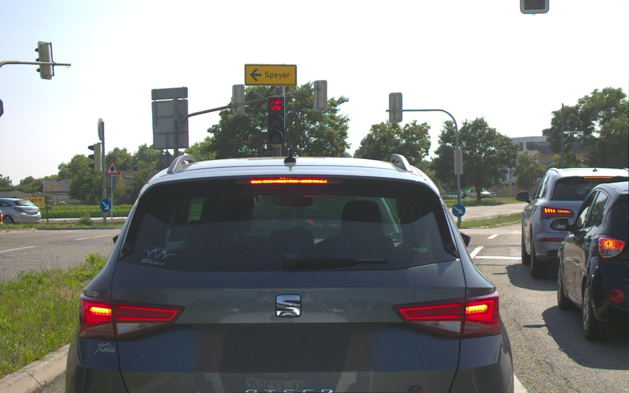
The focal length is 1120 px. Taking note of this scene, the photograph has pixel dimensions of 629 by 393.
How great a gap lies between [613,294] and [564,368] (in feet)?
4.19

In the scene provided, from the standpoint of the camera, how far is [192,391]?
394 centimetres

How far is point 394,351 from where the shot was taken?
13.2ft

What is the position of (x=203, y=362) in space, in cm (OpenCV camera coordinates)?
(-39, 60, 399)

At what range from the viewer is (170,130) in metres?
52.9

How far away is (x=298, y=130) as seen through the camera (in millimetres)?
66724

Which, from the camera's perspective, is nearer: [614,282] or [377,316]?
[377,316]

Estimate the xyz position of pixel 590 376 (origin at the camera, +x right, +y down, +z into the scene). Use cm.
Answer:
(213, 140, 859)

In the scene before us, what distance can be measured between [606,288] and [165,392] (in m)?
6.76

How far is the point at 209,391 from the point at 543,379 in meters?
5.02

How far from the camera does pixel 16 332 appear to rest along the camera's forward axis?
9.78 metres

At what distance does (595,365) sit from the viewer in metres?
9.14

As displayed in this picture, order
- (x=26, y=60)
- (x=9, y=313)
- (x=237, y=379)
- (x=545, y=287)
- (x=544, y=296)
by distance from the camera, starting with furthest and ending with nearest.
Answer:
(x=26, y=60), (x=545, y=287), (x=544, y=296), (x=9, y=313), (x=237, y=379)

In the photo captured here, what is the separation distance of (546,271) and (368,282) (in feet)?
42.4

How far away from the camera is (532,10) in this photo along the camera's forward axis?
978 inches

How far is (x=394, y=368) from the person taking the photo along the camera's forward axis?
157 inches

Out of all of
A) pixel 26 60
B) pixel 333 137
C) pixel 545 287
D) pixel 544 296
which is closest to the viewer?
pixel 544 296

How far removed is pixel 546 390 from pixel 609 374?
3.76ft

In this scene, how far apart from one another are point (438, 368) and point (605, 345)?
261 inches

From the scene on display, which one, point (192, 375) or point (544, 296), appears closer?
point (192, 375)

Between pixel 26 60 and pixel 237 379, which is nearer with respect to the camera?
pixel 237 379

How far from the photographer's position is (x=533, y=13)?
24.8m

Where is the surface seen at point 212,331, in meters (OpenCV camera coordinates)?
(-0.35, 0.49, 3.96)
